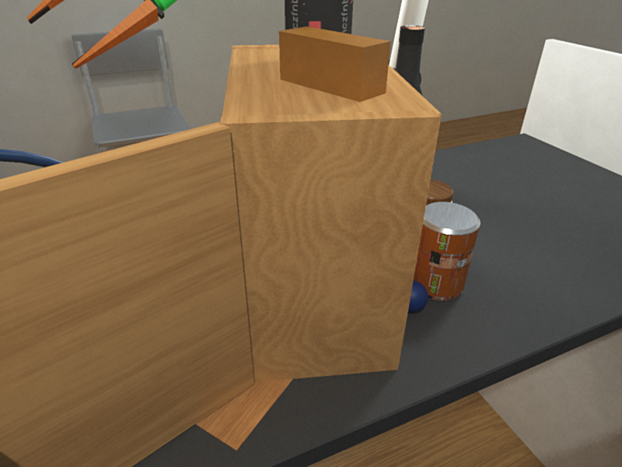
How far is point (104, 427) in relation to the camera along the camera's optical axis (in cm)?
35.6

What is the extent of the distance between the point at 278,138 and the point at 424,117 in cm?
10.9

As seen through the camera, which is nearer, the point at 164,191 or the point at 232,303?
the point at 164,191

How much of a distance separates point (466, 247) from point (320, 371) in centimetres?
22.5

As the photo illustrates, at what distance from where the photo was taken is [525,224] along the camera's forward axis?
741mm

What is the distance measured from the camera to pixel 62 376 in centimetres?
31.0

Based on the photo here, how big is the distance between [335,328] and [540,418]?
3.594 ft

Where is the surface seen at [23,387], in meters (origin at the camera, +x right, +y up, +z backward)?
(-0.188, -0.101, -0.294)

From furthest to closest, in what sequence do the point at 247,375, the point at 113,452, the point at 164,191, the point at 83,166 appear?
1. the point at 247,375
2. the point at 113,452
3. the point at 164,191
4. the point at 83,166

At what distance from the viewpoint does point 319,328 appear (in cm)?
44.2

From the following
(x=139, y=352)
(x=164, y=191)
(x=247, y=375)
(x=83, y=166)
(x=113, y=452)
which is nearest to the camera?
(x=83, y=166)

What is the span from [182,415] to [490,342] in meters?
0.35

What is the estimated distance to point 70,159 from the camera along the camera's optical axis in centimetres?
261.8

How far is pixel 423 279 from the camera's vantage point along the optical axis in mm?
572

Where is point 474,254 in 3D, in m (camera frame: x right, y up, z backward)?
(0.244, -0.031, -0.671)

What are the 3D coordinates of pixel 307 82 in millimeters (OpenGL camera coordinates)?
(-3, 133, -397)

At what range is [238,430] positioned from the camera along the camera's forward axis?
1.407 feet

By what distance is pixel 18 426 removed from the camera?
0.30m

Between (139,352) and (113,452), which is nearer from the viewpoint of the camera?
(139,352)

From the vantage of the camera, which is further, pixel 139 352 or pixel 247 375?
pixel 247 375

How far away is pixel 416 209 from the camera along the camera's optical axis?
379mm

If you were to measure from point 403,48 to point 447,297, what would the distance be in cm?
31.7

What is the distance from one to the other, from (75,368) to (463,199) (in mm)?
679
